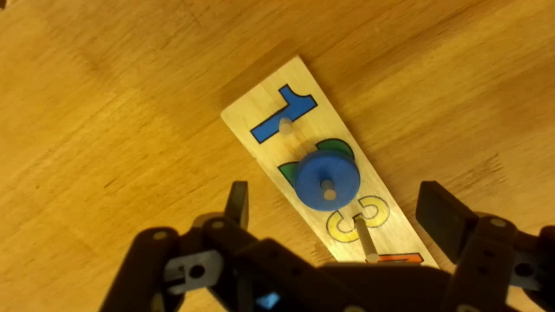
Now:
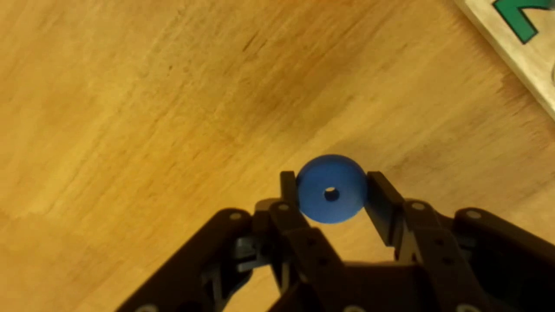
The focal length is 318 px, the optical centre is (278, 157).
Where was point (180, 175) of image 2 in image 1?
[38, 269]
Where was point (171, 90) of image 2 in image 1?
[36, 203]
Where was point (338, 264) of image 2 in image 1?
on the gripper
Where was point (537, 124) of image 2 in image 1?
hidden
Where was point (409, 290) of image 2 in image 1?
on the gripper
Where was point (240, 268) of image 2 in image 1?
on the gripper
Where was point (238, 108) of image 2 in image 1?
[96, 227]
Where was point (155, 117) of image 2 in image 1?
[19, 220]
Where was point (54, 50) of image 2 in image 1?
out of view
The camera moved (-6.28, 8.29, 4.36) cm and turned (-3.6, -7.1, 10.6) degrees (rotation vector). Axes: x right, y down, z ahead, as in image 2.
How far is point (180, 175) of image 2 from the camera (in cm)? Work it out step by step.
In image 1: (38, 269)
Lens distortion: small
With the camera's turn undone = (38, 269) rotated by (3.6, 7.1, -10.6) degrees = (119, 274)
Shift in y = 274 - 175 = 99 px
Pixels from centre = 274 - 157 = 117 px
Depth = (focal length × move down - pixels from centre × move ahead) / shift = (318 × 8.29 - 117 × 4.36) / 99 = (2636.22 - 510.12) / 99 = 2126.1 / 99 = 21.5 cm
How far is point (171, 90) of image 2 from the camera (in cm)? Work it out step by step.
In image 1: (36, 203)
Lens distortion: small
With the camera's turn undone = (36, 203) rotated by (3.6, 7.1, -10.6) degrees = (104, 216)
Shift in y = 216 - 90 = 126 px
Pixels from centre = 216 - 157 = 59 px
Depth = (focal length × move down - pixels from centre × move ahead) / shift = (318 × 8.29 - 59 × 4.36) / 126 = (2636.22 - 257.24) / 126 = 2378.98 / 126 = 18.9 cm
